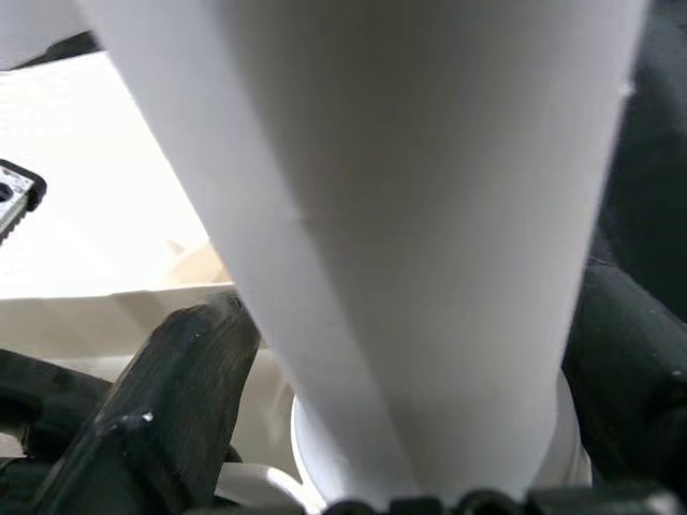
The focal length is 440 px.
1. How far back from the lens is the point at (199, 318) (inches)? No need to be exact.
3 inches
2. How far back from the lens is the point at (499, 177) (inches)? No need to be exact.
2 inches
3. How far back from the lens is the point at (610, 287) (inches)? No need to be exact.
3 inches
